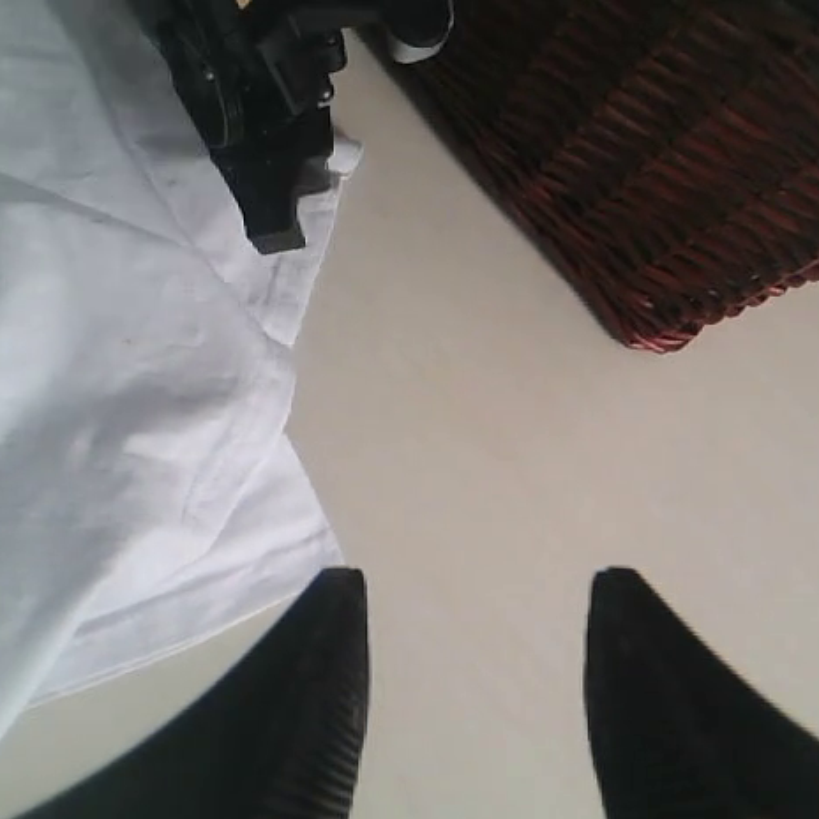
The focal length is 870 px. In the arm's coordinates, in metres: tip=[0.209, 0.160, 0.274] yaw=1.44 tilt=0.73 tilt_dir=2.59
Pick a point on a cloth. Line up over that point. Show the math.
Cloth: at (108, 475)
Spot straight below the gripper: (225, 641)
Offset right in the image ≈ -0.056 m
Offset up in the image ≈ 0.063 m
Image right, in the arm's axes = (cos(yaw), sin(yaw)) = (cos(1.44), sin(1.44)) = (0.130, 0.991)
Image up, in the arm's axes = (-sin(yaw), cos(yaw)) = (-0.991, 0.130)
Move = offset right * image right + offset up * image up = -0.056 * (0.130, 0.991) + 0.063 * (-0.991, 0.130) = (-0.070, -0.047) m
Goal = tip + move = (0.209, 0.160) + (-0.070, -0.047) = (0.139, 0.113) m
Length of the move = sqrt((-0.070)^2 + (-0.047)^2) = 0.084 m
Lined up before moving (within 0.02 m)? 0.084 >= 0.02, so no
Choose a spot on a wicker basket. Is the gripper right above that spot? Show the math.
Wicker basket: at (699, 154)
Spot straight below the gripper: (225, 641)
Offset right in the image ≈ 0.169 m
Offset up in the image ≈ 0.210 m
Image right, in the arm's axes = (cos(yaw), sin(yaw)) = (cos(1.44), sin(1.44)) = (0.130, 0.991)
Image up, in the arm's axes = (-sin(yaw), cos(yaw)) = (-0.991, 0.130)
Move = offset right * image right + offset up * image up = 0.169 * (0.130, 0.991) + 0.210 * (-0.991, 0.130) = (-0.186, 0.195) m
Goal = tip + move = (0.209, 0.160) + (-0.186, 0.195) = (0.023, 0.355) m
Length of the move = sqrt((-0.186)^2 + 0.195^2) = 0.269 m
Lined up (within 0.02 m)? 0.269 >= 0.02, so no
